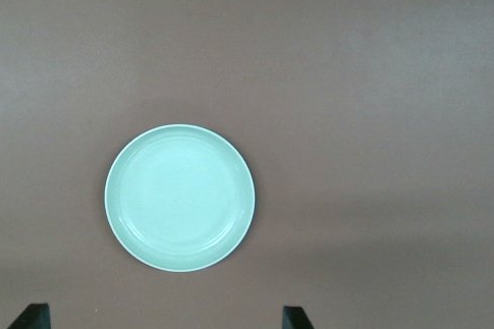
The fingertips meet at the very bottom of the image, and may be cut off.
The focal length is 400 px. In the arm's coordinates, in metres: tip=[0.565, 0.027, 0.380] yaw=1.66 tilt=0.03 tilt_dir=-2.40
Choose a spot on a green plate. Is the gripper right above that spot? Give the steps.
Green plate: pixel (178, 185)
Spot straight below the gripper: (190, 189)
Offset right in the picture ≈ -0.017 m
Offset up in the picture ≈ 0.005 m
Picture right, in the arm's axes = (cos(yaw), sin(yaw)) = (cos(1.66), sin(1.66)) = (-0.089, 0.996)
Picture up, in the arm's axes = (-sin(yaw), cos(yaw)) = (-0.996, -0.089)
Move = offset right · picture right + offset up · picture up = -0.017 · (-0.089, 0.996) + 0.005 · (-0.996, -0.089) = (-0.003, -0.017) m
Goal = tip + move = (0.565, 0.027) + (-0.003, -0.017) = (0.562, 0.010) m
Length of the move = √((-0.003)² + (-0.017)²) = 0.017 m
Lined up (within 0.02 m)? 0.017 < 0.02, so yes
